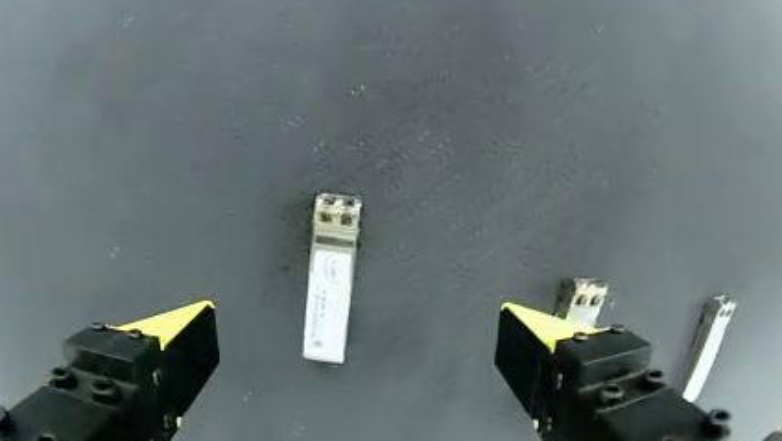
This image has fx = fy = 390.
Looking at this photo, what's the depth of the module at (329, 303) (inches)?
About 4.8 in.
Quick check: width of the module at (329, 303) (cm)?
About 1.4 cm.
